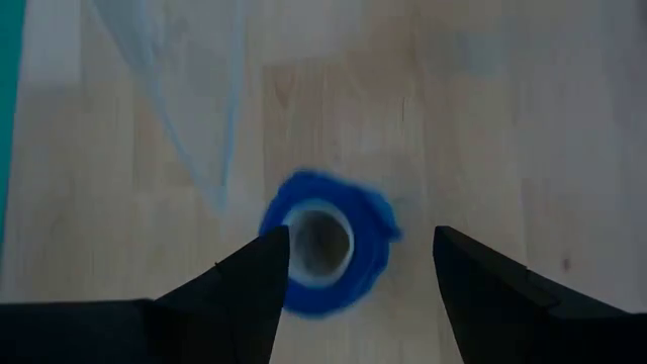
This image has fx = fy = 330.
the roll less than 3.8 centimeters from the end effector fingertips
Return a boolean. true
